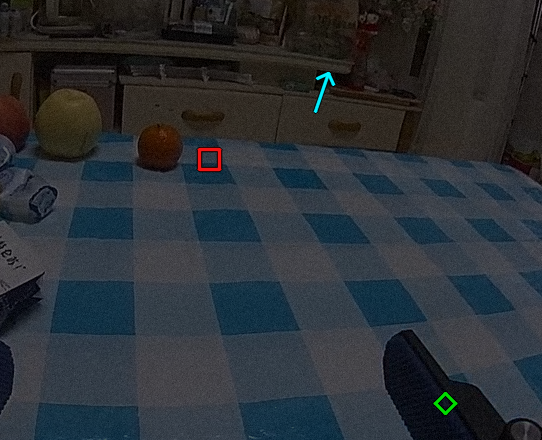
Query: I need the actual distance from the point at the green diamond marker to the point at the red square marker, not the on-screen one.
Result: about 49.3 centimeters
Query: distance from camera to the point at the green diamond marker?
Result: about 8.4 centimeters
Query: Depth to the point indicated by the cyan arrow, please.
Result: about 168.1 centimeters
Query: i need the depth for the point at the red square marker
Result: about 55.1 centimeters
